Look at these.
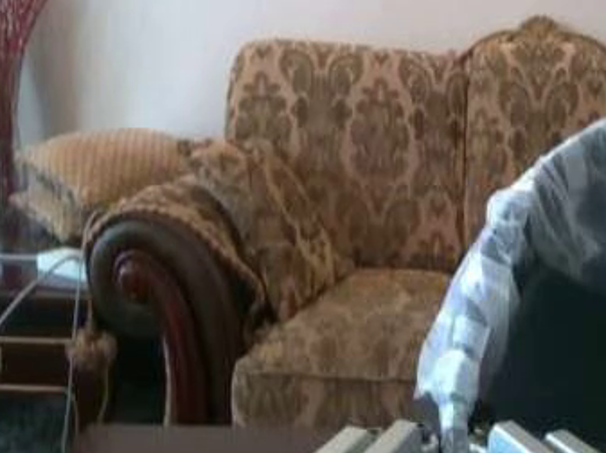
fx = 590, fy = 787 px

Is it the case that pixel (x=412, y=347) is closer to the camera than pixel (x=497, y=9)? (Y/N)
Y
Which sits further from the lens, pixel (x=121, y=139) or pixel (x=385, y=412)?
pixel (x=121, y=139)
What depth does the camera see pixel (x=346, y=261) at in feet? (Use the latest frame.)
approx. 5.7 feet
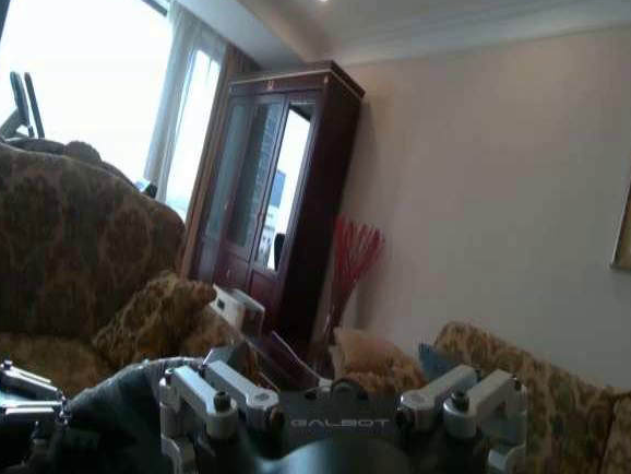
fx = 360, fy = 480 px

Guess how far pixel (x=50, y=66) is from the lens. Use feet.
approx. 10.5 feet
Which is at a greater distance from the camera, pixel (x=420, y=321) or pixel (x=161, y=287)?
pixel (x=420, y=321)
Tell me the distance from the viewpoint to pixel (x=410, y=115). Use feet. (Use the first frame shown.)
approx. 5.9 feet
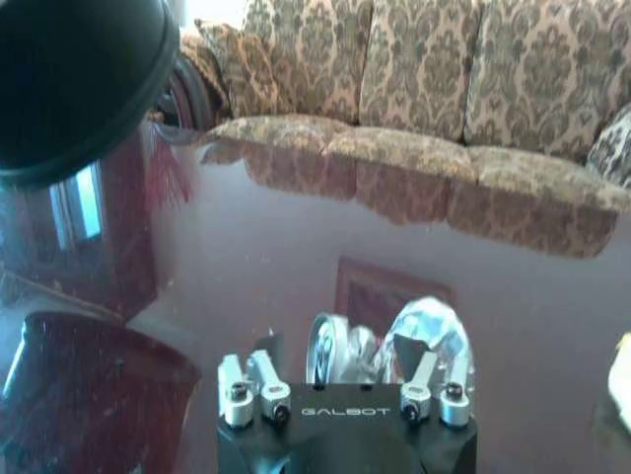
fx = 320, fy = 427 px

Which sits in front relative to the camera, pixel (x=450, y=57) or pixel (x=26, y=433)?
pixel (x=26, y=433)
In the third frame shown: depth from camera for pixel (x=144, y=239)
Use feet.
approx. 1.4 feet
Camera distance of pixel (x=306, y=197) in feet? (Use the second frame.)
approx. 9.1 feet
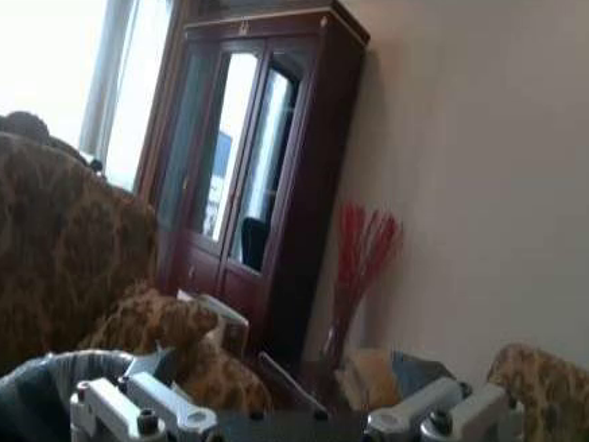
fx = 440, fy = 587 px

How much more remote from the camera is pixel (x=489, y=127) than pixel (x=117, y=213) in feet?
approx. 2.6 feet
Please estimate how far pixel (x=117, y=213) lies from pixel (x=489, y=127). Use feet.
approx. 6.1 feet
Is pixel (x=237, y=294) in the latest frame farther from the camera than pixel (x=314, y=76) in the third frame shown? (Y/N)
Y
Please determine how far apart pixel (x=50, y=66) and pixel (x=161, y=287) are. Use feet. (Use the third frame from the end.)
approx. 9.1 feet
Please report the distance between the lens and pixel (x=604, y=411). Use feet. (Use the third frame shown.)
approx. 0.8 feet
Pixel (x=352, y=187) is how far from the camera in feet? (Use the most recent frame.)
approx. 9.4 feet
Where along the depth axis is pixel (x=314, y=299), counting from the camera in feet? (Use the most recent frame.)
approx. 9.6 feet
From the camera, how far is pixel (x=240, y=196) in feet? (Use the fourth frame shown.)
approx. 9.6 feet
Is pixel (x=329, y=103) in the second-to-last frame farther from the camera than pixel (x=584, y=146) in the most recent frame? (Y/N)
N
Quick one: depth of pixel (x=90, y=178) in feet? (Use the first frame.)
approx. 5.8 feet
